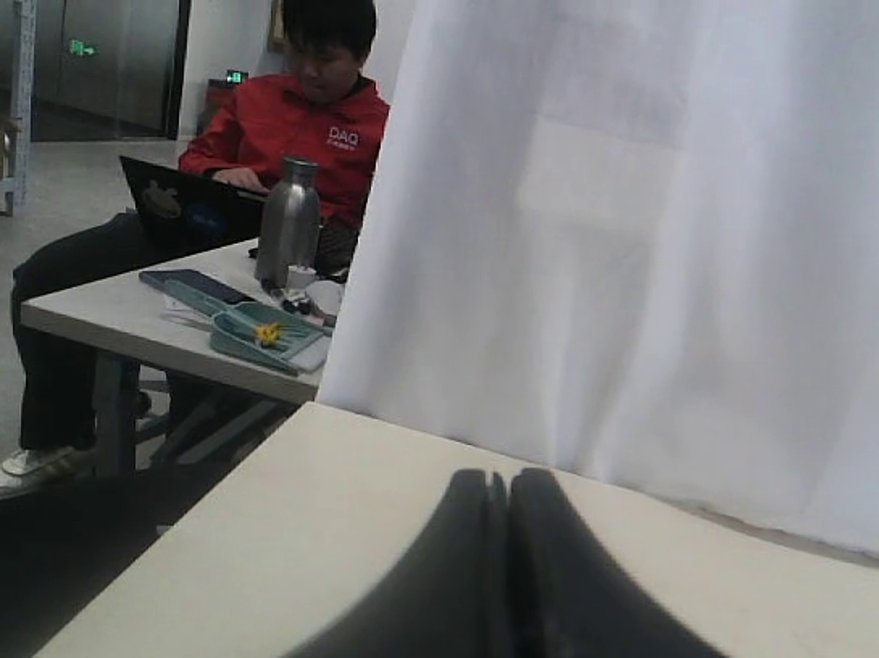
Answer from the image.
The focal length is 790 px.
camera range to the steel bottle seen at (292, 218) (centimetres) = 99.1
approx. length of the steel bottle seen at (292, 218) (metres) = 0.177
